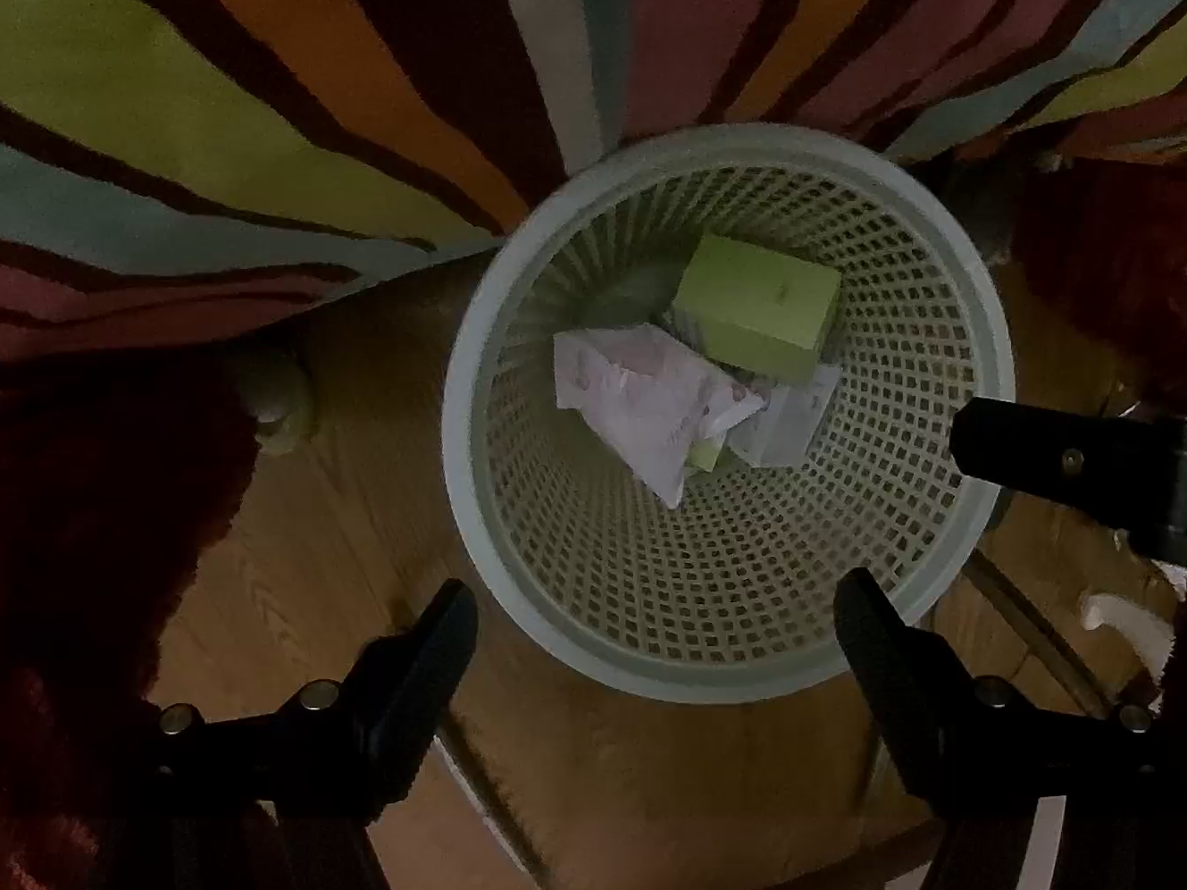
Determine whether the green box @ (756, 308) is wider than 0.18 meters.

No.

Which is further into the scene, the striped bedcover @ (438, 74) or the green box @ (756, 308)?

green box

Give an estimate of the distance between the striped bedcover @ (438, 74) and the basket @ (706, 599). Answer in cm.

27.1

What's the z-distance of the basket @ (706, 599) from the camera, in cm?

29.4

